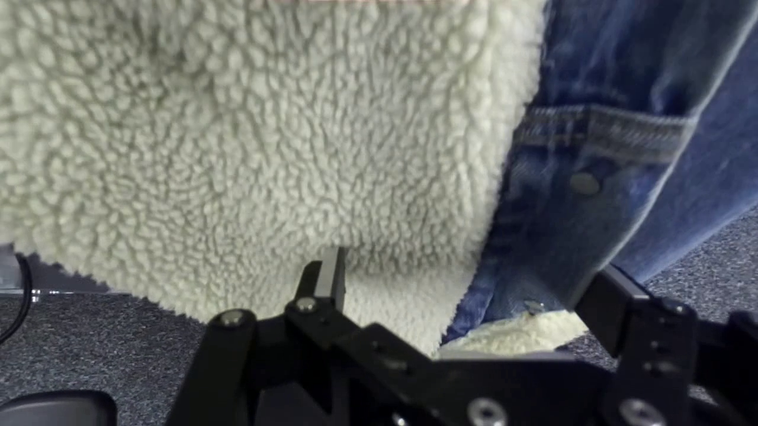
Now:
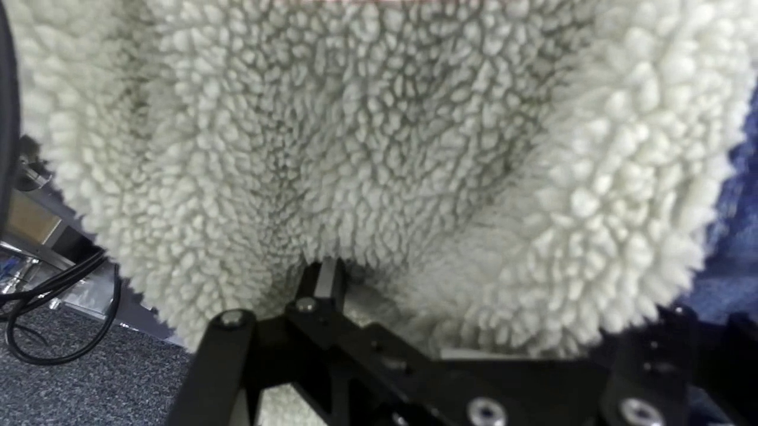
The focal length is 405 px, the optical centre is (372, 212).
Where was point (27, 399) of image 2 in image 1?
out of view
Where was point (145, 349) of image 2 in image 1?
[92, 307]
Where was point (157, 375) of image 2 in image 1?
[115, 326]
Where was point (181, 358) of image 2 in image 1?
[133, 304]
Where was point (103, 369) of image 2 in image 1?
[56, 339]
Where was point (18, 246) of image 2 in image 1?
out of view
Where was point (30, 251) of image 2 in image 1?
out of view
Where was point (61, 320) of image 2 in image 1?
out of view
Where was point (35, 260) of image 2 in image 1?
out of view
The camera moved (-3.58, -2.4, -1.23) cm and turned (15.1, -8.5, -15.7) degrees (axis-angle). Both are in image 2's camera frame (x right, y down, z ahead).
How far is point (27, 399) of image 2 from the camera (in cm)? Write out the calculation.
Same point in image 1: out of view, so can't triangulate
Estimated depth: about 94.3 cm
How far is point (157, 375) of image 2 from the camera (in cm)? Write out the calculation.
Same point in image 1: (115, 326)
Lens distortion: small
Without the rotation = (115, 326) rotated by (-15.1, 8.5, 15.7) degrees = (139, 366)
Disparity in x = 139 - 157 = -18 px
Pixels from centre = 139 - 372 = -233 px
Depth = (focal length * move right - pixels from centre * move ahead) / disparity = (405 * (-3.58) - (-233) * (-1.23)) / (-18) = (-1449.9 - 286.59) / (-18) = -1736.49 / (-18) = 96.5 cm
